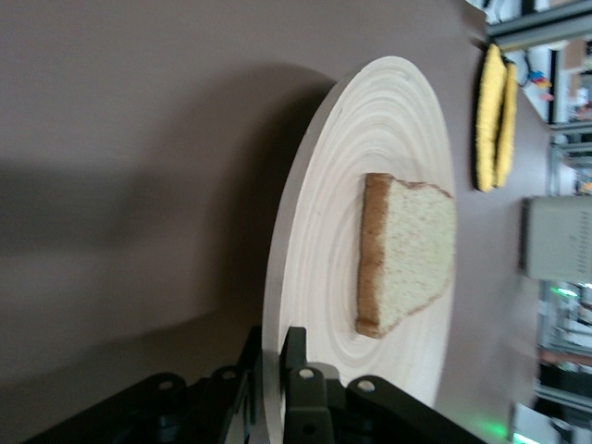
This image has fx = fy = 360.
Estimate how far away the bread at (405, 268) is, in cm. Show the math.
True span ≈ 10.5 cm
Edges: (403, 319), (411, 182)
Span in pixels = √((411 - 403)² + (319 - 182)²) = 137 px
Depth = focal length × true span / span in pixels = 360 × 10.5 / 137 = 27.6 cm
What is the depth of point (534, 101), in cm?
114.9
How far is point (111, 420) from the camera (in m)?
0.094
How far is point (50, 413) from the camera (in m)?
0.129
